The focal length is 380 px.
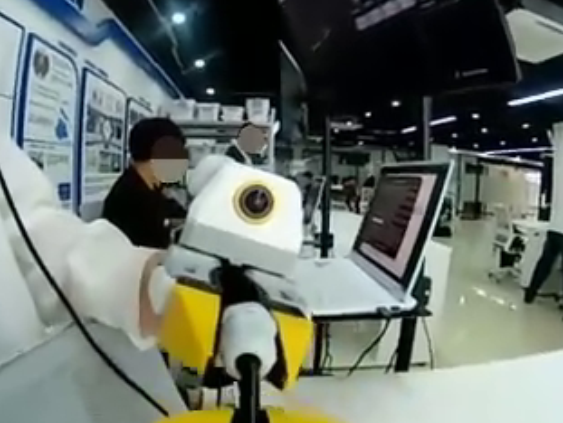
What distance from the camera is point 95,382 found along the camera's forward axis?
0.253 m

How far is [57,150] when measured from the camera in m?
2.033

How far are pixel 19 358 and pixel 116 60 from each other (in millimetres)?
3299

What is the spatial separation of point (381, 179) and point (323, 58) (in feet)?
1.023

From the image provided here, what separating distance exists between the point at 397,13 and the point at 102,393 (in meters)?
0.683

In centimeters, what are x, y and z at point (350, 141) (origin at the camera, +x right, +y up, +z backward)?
(92.9, 94.3, -502.8)

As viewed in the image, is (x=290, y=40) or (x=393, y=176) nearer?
(x=393, y=176)

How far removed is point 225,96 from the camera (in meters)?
4.807

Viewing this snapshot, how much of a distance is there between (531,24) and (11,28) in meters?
3.513

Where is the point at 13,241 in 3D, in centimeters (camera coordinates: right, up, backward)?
(-24.0, -2.3, -28.0)

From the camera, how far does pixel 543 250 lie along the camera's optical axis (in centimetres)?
294.7

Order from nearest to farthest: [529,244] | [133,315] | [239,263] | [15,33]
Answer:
[239,263] < [133,315] < [15,33] < [529,244]

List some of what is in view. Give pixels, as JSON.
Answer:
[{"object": "cable gland", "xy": [245, 338]}]

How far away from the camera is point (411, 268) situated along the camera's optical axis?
1.972ft

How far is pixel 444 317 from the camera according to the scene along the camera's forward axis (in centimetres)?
284.5

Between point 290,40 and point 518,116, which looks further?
point 518,116

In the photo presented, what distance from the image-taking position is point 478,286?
3687 millimetres

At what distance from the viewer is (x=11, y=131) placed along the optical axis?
1.544m
